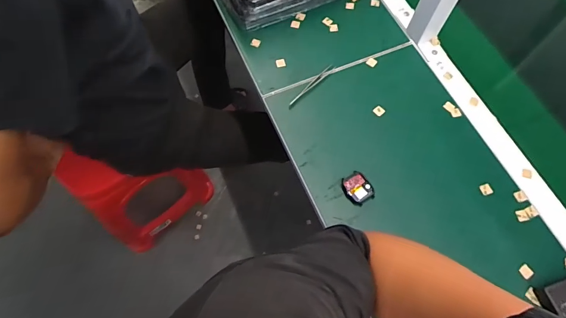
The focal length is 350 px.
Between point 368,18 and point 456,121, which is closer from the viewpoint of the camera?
point 456,121

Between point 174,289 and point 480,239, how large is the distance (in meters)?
0.906

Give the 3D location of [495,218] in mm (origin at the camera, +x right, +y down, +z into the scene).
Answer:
(316, 88, 515)

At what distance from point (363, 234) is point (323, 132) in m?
0.220

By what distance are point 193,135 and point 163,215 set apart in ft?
1.398

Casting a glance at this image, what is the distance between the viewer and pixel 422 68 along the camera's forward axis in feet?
2.010

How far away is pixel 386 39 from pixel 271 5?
0.721 feet

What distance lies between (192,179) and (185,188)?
36mm

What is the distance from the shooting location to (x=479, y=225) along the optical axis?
515mm

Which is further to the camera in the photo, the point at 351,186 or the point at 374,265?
the point at 351,186

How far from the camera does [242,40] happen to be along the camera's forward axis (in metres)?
0.633

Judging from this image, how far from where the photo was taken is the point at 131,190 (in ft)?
2.920

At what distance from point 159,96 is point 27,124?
0.334m

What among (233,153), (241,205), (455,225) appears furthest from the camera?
(241,205)

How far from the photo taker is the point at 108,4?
1.724 feet

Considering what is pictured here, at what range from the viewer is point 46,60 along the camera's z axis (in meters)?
0.409

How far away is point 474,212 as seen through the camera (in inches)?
20.55

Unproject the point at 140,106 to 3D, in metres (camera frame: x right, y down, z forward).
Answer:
(-0.290, -0.108, 0.708)

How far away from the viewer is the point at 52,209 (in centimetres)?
66.7

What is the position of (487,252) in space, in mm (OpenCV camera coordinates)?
(293, 135, 498)

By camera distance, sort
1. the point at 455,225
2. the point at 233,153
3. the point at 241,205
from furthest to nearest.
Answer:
the point at 241,205
the point at 233,153
the point at 455,225

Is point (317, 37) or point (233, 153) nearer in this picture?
point (317, 37)

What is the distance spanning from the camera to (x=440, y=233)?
0.516 m
